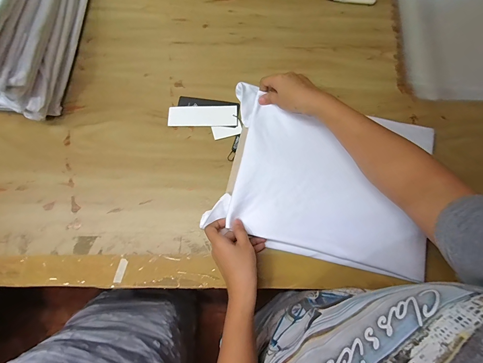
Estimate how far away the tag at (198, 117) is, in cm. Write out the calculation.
Edges: (168, 115), (237, 115)
True span: about 12.2 cm
Span in the image = 237 - 168 = 69 px
Focal length: about 270 px
Distance = focal length * true span / span in the image = 270 * 12.2 / 69 = 47.7 cm
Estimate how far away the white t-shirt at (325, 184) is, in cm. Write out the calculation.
Edges: (200, 218), (424, 278)
True span: about 37.2 cm
Span in the image = sqrt((424 - 200)^2 + (278 - 218)^2) = 232 px
Distance = focal length * true span / span in the image = 270 * 37.2 / 232 = 43.3 cm
